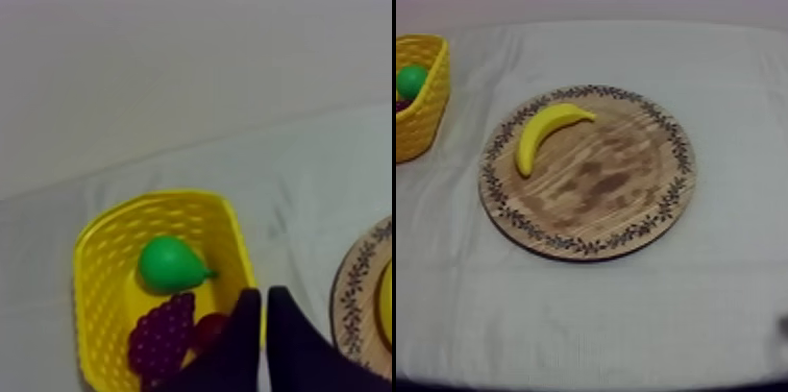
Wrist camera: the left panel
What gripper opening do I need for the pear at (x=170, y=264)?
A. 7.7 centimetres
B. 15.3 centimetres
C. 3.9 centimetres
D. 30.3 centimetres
A. 7.7 centimetres
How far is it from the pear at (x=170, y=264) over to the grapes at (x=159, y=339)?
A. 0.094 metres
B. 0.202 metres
A. 0.094 metres
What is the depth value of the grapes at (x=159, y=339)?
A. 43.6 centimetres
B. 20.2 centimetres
A. 43.6 centimetres
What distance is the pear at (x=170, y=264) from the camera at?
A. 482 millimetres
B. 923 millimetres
A. 482 millimetres
